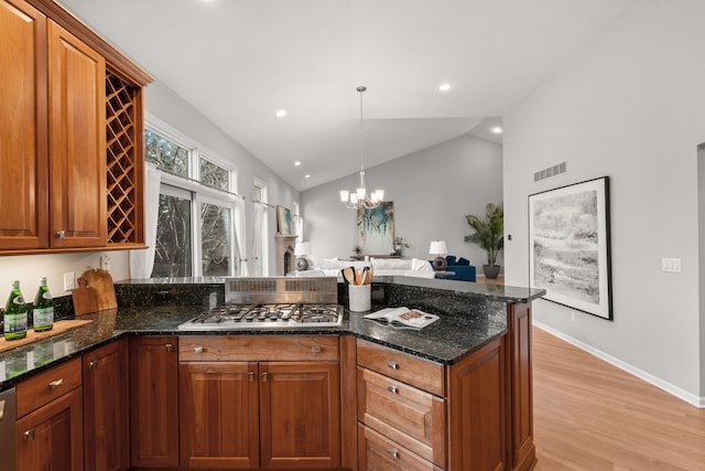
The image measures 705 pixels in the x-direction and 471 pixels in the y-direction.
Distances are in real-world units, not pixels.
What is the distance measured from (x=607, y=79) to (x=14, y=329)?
16.2ft

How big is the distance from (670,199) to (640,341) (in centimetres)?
129

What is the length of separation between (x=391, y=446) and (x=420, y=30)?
3.27 meters

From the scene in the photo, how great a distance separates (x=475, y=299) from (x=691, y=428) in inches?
74.4

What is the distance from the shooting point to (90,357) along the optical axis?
1.55 meters

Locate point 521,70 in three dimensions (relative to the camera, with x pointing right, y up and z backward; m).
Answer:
(2.01, 1.97, -4.05)

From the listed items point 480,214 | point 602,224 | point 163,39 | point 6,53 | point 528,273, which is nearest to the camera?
point 6,53

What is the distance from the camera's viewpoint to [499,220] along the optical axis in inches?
374

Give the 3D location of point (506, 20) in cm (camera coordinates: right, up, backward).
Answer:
(140, 195, -310)

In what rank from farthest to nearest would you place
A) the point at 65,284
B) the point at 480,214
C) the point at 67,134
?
the point at 480,214, the point at 65,284, the point at 67,134

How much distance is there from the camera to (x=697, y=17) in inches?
99.6

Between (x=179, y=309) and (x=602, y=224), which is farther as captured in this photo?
(x=602, y=224)

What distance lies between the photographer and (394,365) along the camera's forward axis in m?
1.53

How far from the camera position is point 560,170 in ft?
13.5

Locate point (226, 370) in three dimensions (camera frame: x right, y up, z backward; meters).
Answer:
(-0.65, -0.69, -1.75)

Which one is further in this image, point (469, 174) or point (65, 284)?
point (469, 174)

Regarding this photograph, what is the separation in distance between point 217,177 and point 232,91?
1395mm

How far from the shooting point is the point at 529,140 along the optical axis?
4828mm

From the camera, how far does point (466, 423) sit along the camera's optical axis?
1.43 metres

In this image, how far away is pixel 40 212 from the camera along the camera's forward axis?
4.97 feet

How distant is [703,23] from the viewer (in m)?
2.50

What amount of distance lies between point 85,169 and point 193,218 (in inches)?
83.6

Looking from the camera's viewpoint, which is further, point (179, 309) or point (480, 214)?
point (480, 214)
